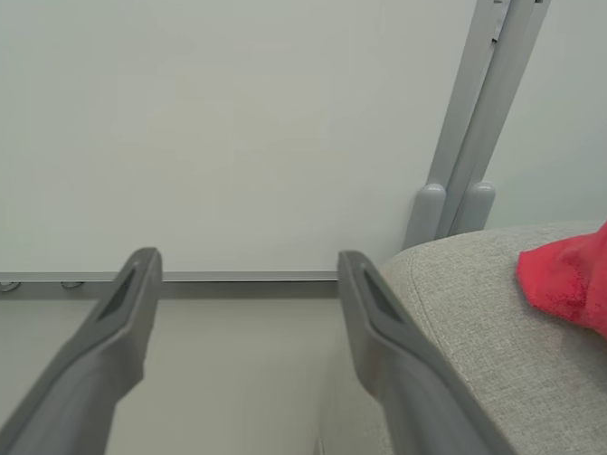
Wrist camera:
From the viewpoint of this photo, the cushion located at (559, 408) is 239 mm away.
The photo places the surface at (525, 327) at a depth of 279 mm.
Measured point to point, the surface at (525, 327) and the cushion located at (559, 408) are 51 mm apart.
From the viewpoint of this photo, the surface at (139, 312) is 86 mm away.
A string stretched from the surface at (313, 263) to the surface at (140, 49) would measure 387 mm.
Measured in 3D, the distance from the surface at (139, 312) to the surface at (331, 30) is 474 mm.
The real-world distance between the surface at (351, 129) and the surface at (178, 188) is approximately 236 mm.
The depth of the surface at (313, 263) is 688 mm.
